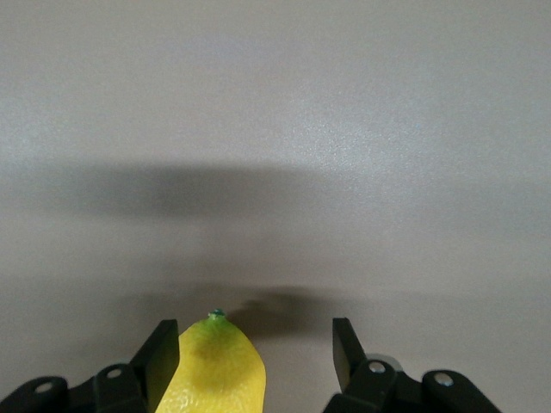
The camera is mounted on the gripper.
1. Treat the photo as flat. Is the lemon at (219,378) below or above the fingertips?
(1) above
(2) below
(2) below
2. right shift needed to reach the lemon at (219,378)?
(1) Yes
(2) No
(2) No
